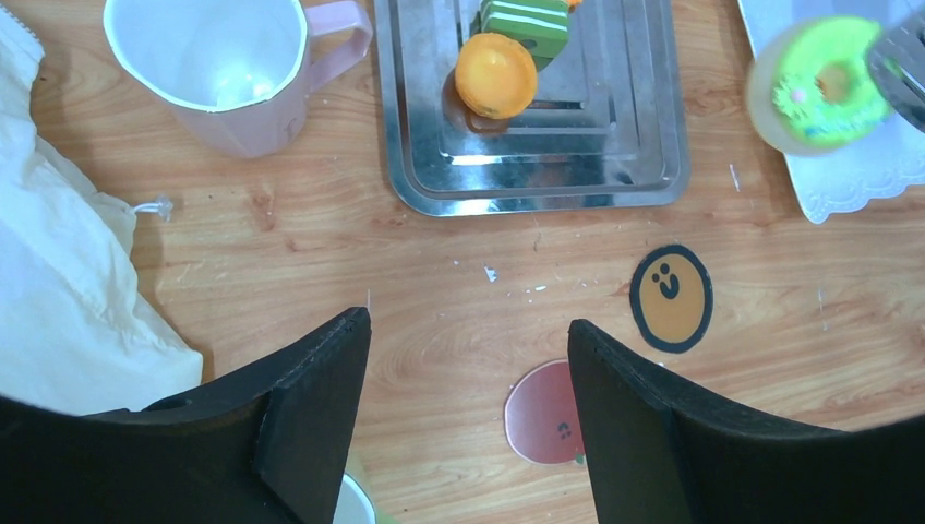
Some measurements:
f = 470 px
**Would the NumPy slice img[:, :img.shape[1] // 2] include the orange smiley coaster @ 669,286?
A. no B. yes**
A

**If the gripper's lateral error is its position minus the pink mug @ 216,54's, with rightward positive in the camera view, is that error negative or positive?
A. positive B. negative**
A

